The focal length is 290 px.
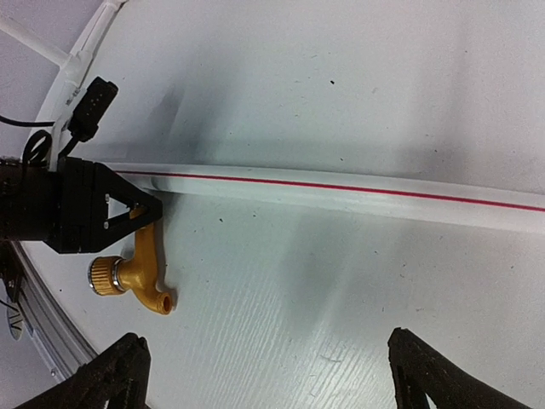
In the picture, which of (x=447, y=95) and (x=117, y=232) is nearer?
(x=447, y=95)

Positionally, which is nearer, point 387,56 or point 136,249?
point 387,56

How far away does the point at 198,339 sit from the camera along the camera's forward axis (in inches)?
8.91

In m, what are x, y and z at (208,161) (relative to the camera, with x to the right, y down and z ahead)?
(-0.052, -0.039, 0.260)

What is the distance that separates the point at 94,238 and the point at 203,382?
5.84 inches

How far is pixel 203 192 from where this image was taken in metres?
0.246

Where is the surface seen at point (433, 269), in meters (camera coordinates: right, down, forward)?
(0.110, 0.042, 0.168)

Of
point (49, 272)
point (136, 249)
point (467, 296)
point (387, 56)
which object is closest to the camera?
point (467, 296)

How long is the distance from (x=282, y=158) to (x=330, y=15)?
0.158 metres

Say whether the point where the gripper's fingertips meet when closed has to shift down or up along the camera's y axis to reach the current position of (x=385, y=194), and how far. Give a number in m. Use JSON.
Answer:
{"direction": "up", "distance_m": 0.058}

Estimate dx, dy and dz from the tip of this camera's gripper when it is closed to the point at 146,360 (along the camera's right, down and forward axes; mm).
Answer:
(-49, 9, 3)

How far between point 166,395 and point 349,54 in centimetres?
35.4

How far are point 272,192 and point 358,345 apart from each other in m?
0.126

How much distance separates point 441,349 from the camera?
0.153 metres

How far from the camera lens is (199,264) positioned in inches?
9.47

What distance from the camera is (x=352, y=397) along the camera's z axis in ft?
0.552

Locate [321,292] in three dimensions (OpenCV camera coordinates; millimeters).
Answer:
(38, 61, 195)

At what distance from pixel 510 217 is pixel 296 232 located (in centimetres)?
15.3

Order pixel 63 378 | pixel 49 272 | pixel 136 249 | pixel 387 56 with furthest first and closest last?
pixel 49 272 → pixel 63 378 → pixel 136 249 → pixel 387 56

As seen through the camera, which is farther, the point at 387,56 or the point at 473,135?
the point at 387,56

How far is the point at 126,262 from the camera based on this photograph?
0.243 metres

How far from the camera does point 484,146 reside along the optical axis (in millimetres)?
168

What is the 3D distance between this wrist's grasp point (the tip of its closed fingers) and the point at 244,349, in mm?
130

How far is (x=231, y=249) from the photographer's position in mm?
231

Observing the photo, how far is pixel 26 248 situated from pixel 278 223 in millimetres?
481

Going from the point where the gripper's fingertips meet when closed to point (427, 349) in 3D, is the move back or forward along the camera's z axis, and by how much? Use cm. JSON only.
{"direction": "back", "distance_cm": 2.0}

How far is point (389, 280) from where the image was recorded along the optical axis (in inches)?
7.04
